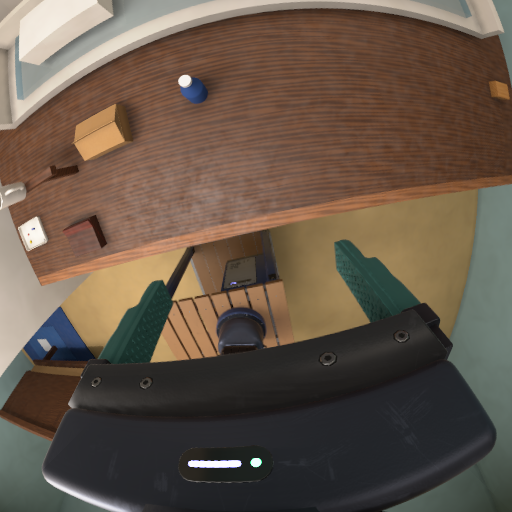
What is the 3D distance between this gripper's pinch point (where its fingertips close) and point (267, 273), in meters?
0.853

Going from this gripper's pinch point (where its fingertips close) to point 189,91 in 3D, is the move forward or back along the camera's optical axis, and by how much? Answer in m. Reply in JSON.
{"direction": "forward", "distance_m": 0.398}

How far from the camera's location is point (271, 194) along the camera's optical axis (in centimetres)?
81.2

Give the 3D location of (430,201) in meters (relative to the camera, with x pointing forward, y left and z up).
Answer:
(1.604, -1.419, 0.443)

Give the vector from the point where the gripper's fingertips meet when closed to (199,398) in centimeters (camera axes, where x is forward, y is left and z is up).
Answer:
(-10.0, 0.9, -2.3)

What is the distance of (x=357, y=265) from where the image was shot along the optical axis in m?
0.114

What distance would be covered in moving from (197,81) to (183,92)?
0.050m

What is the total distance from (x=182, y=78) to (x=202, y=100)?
0.161 meters

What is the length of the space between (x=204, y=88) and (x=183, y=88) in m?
0.082

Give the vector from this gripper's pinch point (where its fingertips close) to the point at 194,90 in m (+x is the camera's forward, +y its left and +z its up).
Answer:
(0.403, 0.166, 0.470)

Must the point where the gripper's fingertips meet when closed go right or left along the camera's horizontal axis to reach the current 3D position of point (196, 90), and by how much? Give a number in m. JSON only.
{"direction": "left", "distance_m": 0.161}

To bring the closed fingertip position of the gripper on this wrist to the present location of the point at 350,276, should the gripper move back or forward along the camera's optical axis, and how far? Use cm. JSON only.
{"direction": "back", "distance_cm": 3.1}

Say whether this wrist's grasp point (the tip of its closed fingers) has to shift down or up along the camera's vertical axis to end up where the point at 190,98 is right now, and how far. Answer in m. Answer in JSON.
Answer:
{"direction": "up", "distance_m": 0.468}

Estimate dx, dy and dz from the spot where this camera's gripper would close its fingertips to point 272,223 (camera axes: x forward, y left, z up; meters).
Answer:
(0.703, -0.063, 0.126)

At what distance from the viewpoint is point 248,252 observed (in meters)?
1.573

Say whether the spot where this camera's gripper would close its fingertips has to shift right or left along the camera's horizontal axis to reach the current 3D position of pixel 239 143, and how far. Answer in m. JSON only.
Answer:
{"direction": "left", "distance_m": 0.049}

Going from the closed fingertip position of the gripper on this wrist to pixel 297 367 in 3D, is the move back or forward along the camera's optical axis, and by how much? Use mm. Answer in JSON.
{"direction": "back", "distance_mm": 97}

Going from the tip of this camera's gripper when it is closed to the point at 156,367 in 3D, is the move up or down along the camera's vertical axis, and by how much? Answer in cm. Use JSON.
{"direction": "down", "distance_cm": 2.1}

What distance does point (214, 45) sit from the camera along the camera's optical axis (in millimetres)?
587

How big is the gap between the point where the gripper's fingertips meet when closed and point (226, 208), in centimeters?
70.5
